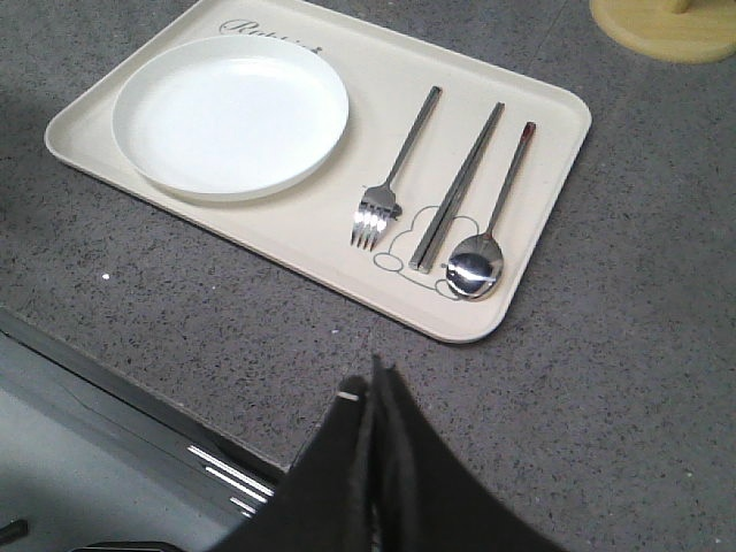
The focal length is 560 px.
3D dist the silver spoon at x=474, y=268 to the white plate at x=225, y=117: 240mm.
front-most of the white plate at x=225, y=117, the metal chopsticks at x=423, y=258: The metal chopsticks.
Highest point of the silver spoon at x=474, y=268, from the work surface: 15mm.
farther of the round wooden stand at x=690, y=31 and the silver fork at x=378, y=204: The round wooden stand.
